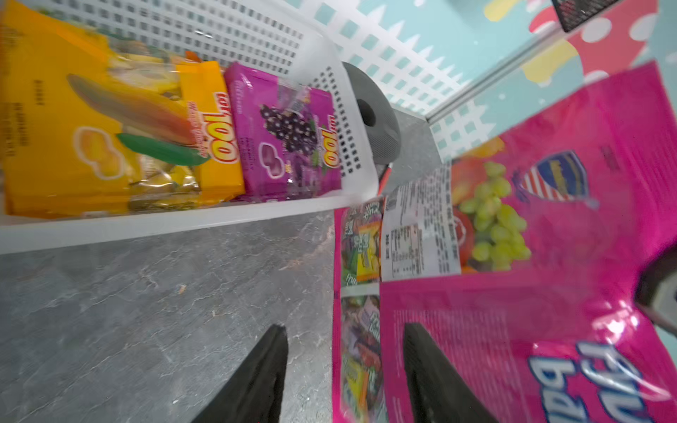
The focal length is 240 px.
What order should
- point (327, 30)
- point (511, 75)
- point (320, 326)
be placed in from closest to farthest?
point (320, 326) → point (327, 30) → point (511, 75)

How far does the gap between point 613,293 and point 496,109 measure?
2.493 ft

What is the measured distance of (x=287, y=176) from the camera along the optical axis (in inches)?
11.07

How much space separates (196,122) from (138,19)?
0.15m

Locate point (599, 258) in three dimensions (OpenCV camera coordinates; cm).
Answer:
(12.6, 2.5, 11.6)

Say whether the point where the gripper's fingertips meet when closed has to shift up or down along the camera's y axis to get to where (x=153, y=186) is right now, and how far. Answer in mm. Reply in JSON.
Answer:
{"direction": "up", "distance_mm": 64}

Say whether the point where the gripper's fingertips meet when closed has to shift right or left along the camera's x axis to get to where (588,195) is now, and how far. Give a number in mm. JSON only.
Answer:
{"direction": "right", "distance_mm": 126}

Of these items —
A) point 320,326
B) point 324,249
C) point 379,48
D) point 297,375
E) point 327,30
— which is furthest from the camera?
point 379,48

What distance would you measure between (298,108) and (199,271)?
21.3 centimetres

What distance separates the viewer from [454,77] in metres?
0.69

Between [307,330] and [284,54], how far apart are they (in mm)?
374

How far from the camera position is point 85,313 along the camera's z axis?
0.638 feet

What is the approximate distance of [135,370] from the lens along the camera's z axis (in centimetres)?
20.1

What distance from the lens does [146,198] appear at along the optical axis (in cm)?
18.9

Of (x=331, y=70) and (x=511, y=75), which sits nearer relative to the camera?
(x=331, y=70)

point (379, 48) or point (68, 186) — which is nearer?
point (68, 186)

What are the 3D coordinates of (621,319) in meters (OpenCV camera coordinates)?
(0.124, 0.048, 0.105)

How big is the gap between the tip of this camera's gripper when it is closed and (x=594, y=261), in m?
0.13

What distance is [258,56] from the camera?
34.7 centimetres

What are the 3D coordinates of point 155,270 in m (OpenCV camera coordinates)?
(-0.182, 0.059, 0.230)

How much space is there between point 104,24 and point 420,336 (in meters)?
0.39

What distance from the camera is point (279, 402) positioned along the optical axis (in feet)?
0.29

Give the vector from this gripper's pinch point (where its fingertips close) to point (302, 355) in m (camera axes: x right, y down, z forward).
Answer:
(-0.050, 0.123, 0.196)

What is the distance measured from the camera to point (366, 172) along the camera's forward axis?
1.097ft

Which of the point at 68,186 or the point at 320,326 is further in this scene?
the point at 320,326

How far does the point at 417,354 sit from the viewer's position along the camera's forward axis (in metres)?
0.08

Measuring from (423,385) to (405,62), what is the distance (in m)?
0.65
